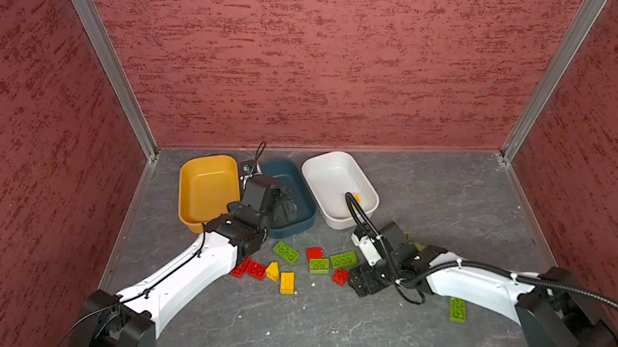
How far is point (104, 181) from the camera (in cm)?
101.3
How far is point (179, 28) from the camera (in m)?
0.95
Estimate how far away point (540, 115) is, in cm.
111.7
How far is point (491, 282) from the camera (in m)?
0.54
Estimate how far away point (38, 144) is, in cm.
76.4
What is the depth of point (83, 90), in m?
0.91
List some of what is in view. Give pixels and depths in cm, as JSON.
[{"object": "green tilted brick", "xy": [281, 248], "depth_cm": 98.5}, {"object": "red brick left cluster", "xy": [256, 271], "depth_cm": 94.6}, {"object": "yellow upright brick", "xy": [287, 279], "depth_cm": 94.2}, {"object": "green brick under red", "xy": [315, 265], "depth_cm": 95.9}]
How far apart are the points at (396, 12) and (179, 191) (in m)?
0.74
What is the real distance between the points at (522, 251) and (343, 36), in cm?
74.3
